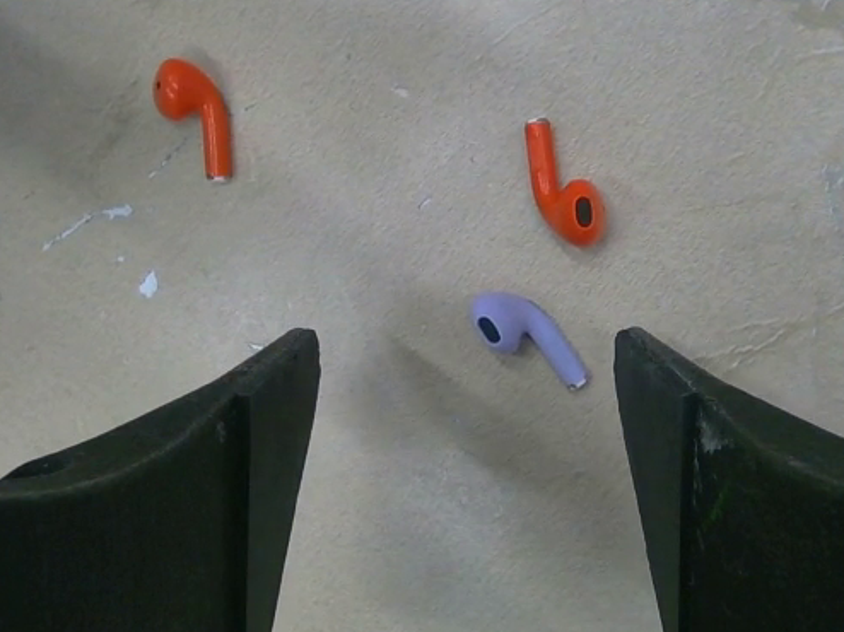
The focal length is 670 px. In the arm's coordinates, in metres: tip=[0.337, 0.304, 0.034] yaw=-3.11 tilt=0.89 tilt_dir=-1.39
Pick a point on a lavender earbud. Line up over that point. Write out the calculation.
Lavender earbud: at (503, 316)
Going straight down, the gripper lands at: (477, 333)
Error right in the picture ≈ 0.006 m
Error up in the picture ≈ 0.005 m
Picture right, in the arm's axes = (cos(yaw), sin(yaw)) = (cos(-3.11), sin(-3.11)) = (-1.000, -0.032)
Picture up, in the arm's axes = (-sin(yaw), cos(yaw)) = (0.032, -1.000)
Move = error right × picture right + error up × picture up = 0.006 × (-1.000, -0.032) + 0.005 × (0.032, -1.000) = (-0.006, -0.005) m
Goal = tip + move = (0.337, 0.304) + (-0.006, -0.005) = (0.331, 0.299) m
Distance to move = √((-0.006)² + (-0.005)²) = 0.008 m
Lined up before moving (within 0.02 m)? 0.008 < 0.02, so yes
